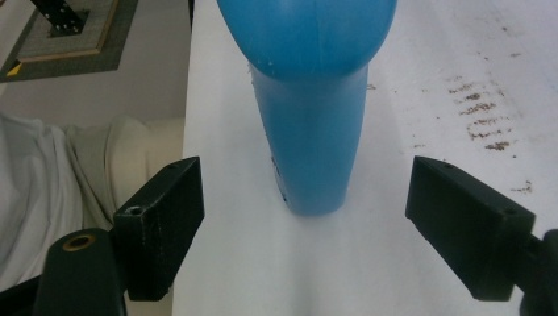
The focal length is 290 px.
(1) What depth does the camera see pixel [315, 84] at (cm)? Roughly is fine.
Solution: Looks like 8 cm.
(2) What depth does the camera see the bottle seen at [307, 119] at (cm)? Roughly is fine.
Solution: Looks like 10 cm.
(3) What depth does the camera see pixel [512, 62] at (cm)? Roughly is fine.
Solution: Looks like 24 cm.
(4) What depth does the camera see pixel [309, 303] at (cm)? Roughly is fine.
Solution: Looks like 17 cm.
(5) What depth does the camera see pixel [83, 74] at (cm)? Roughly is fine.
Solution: Looks like 120 cm.
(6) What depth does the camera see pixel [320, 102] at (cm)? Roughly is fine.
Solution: Looks like 9 cm.
